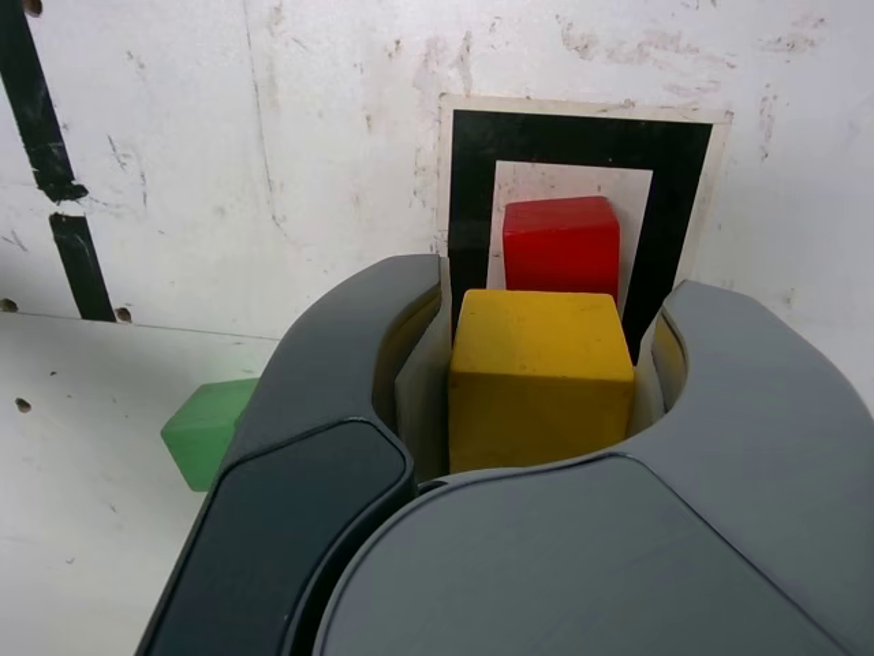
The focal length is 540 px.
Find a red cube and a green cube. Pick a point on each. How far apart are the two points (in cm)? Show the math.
Red cube: pixel (560, 242), depth ≈ 18.1 cm
Green cube: pixel (198, 433), depth ≈ 25.0 cm
Gap in the image plane ≈ 17.3 cm
Depth gap = 25.0 - 18.1 = 6.9 cm
Straight-line distance = √(gap in the image plane² + depth gap²) = √(17.3² + 6.9²) = 18.6 cm
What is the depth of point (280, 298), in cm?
25.5
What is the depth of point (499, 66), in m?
0.20
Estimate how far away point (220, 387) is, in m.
0.28
